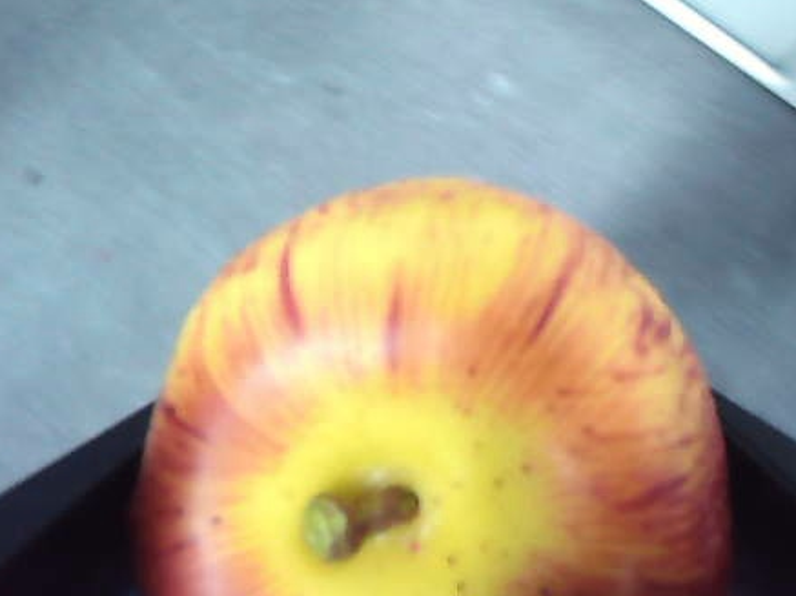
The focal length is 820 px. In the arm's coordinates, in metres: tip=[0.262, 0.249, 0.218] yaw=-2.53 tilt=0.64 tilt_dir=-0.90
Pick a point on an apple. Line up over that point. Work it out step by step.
Apple: pixel (430, 429)
Going straight down, the gripper lands at: (441, 413)
Gap right in the image ≈ 0.000 m
Gap up in the image ≈ -0.003 m
Image right, in the arm's axes = (cos(yaw), sin(yaw)) = (cos(-2.53), sin(-2.53)) = (-0.819, -0.574)
Image up, in the arm's axes = (-sin(yaw), cos(yaw)) = (0.574, -0.819)
Move = gap right × image right + gap up × image up = 0.000 × (-0.819, -0.574) + (-0.003) × (0.574, -0.819) = (-0.002, 0.002) m
Target = tip + move = (0.262, 0.249) + (-0.002, 0.002) = (0.260, 0.251) m
Distance to move = √((-0.002)² + 0.002²) = 0.003 m
Lined up before the move (within 0.02 m)? 0.003 < 0.02, so yes
